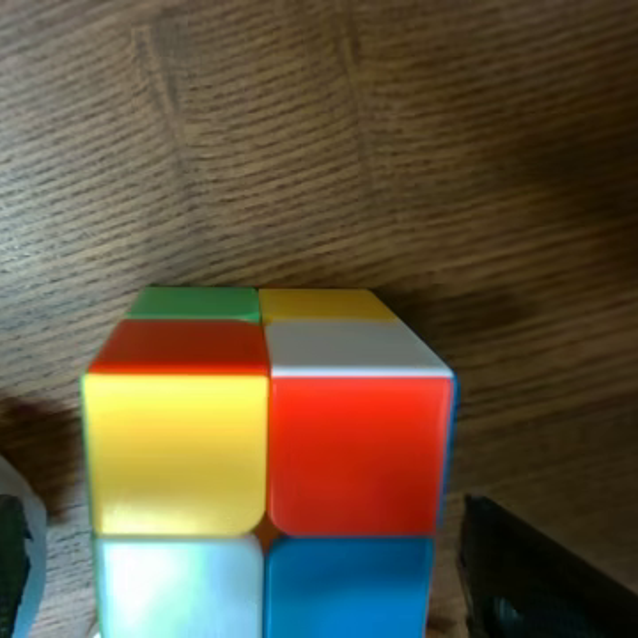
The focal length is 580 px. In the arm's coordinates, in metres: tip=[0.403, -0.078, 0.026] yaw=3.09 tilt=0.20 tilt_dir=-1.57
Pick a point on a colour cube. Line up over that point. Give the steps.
Colour cube: at (270, 396)
Going straight down, the gripper lands at: (239, 523)
Gap right in the picture: about 0.004 m
Gap up in the picture: about 0.027 m
Picture right, in the arm's axes = (cos(yaw), sin(yaw)) = (cos(3.09), sin(3.09)) = (-0.999, 0.052)
Picture up, in the arm's axes = (-sin(yaw), cos(yaw)) = (-0.052, -0.999)
Move = gap right * picture right + gap up * picture up = 0.004 * (-0.999, 0.052) + 0.027 * (-0.052, -0.999) = (-0.005, -0.027) m
New position = tip + move = (0.403, -0.078) + (-0.005, -0.027) = (0.398, -0.105) m
Length of the move = sqrt((-0.005)^2 + (-0.027)^2) = 0.027 m
Already lined up (within 0.02 m)? 0.027 >= 0.02, so no
